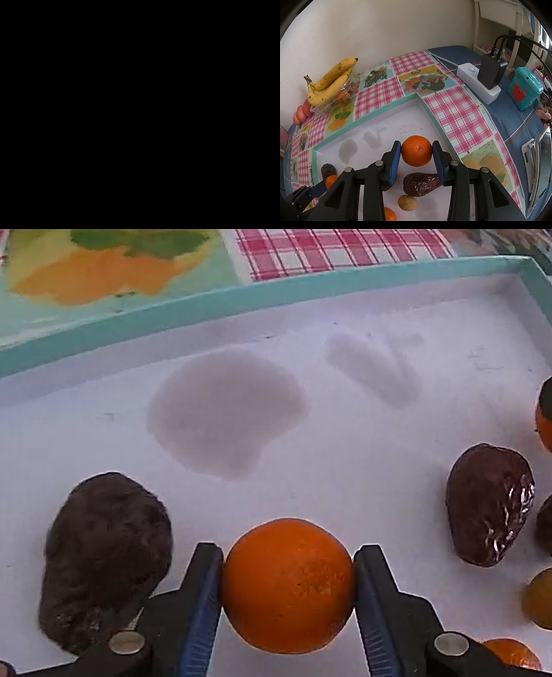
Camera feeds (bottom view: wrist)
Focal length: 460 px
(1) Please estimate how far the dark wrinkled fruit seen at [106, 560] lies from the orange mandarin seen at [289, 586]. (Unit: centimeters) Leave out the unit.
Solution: 5.2
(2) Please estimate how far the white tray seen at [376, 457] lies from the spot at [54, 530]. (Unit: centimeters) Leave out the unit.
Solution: 12.1
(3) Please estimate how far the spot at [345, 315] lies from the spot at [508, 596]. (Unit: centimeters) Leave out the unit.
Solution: 14.2
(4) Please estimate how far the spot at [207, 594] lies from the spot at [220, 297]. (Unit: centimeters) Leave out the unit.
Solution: 11.1
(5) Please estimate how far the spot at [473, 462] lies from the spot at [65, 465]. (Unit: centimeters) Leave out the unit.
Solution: 14.9
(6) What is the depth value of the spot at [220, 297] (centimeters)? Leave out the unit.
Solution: 16.5
